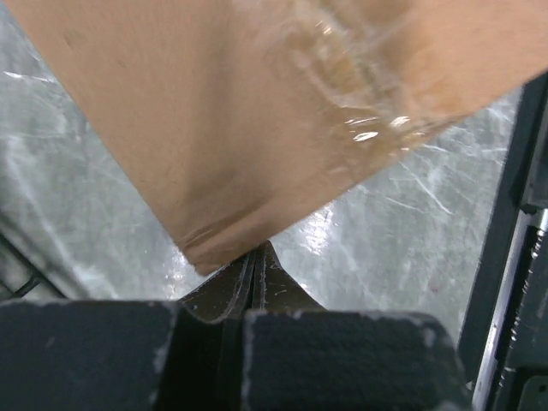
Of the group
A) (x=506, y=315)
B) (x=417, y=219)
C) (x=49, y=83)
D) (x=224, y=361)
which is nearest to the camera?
(x=224, y=361)

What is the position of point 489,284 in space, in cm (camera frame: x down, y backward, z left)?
(5.6, -24.3, -15.9)

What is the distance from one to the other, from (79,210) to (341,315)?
8.24 inches

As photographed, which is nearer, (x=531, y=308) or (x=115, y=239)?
(x=115, y=239)

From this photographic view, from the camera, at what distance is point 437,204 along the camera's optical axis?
22.7 cm

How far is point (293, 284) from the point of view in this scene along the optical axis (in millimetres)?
93

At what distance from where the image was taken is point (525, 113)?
0.225 metres

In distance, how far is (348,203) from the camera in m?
0.220

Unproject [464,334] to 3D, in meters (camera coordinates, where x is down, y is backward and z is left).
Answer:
(0.094, -0.247, -0.142)

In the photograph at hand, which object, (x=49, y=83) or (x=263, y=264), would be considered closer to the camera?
(x=263, y=264)

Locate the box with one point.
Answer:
[214,111]

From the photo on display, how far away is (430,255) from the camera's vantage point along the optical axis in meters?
0.233

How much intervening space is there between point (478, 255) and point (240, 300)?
0.722 ft

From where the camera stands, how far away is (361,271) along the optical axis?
0.749 feet

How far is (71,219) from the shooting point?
0.202 meters

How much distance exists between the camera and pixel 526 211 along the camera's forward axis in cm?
23.7

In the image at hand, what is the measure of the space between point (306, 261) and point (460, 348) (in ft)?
0.458

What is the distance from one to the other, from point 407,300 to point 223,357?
0.215 metres
